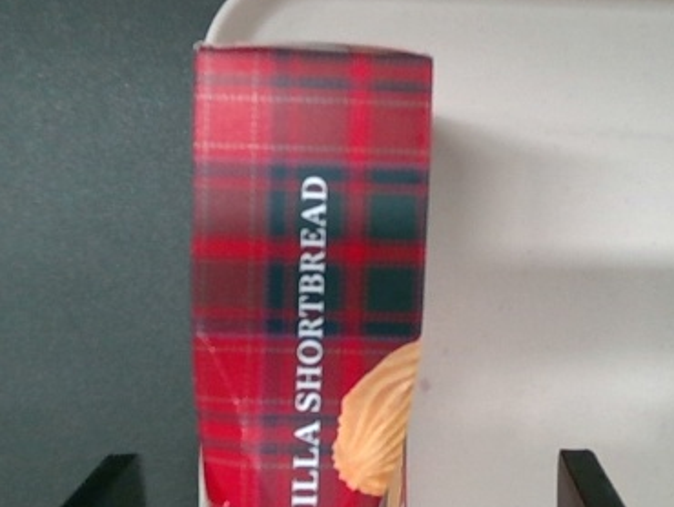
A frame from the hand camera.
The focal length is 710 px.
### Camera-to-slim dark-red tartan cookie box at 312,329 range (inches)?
about 4.7 inches

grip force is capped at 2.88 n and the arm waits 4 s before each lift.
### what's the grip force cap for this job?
2.88 n

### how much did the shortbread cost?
i can't tell what it cost from the photo.

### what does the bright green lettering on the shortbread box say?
the lettering is white, not green; it reads "illa shortbread" in view

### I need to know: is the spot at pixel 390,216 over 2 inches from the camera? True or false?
true

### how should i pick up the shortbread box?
grip its sides gently, don't crush it

